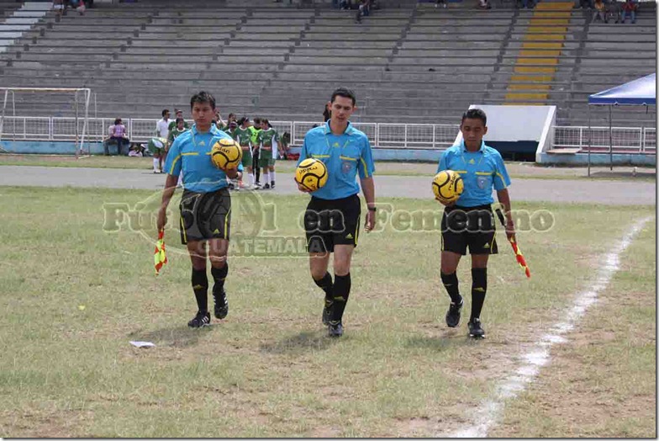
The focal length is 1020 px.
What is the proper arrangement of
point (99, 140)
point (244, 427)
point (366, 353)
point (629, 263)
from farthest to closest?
point (99, 140), point (629, 263), point (366, 353), point (244, 427)

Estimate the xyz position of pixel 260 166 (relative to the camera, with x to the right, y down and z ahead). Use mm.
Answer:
(-1612, -1276, 24047)

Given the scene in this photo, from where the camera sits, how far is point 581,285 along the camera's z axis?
1109 cm

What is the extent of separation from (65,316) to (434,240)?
7106 mm

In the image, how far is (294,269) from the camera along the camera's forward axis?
40.1ft

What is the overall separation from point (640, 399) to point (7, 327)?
16.7ft

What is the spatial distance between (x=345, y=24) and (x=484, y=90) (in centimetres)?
898

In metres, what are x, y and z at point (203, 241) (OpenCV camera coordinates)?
(-1.10, 0.19, 8.95)

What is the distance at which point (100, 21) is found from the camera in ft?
159

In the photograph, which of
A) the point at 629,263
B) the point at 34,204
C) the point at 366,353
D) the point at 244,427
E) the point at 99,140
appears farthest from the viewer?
the point at 99,140

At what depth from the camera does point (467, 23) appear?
44812 mm

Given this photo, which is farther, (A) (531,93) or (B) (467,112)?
(A) (531,93)

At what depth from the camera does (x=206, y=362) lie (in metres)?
7.40

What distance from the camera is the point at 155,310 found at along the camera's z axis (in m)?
9.52

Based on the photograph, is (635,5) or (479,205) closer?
(479,205)

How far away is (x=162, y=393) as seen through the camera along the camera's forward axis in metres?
6.55

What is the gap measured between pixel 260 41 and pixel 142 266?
113ft

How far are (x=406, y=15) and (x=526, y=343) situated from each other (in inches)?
1555

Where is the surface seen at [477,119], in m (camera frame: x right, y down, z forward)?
(1.23, -0.84, 8.47)

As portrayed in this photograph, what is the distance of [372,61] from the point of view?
42.7 m

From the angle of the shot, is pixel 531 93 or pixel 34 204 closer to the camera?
pixel 34 204

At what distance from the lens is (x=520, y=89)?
130ft

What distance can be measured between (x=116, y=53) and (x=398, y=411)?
41.4 metres
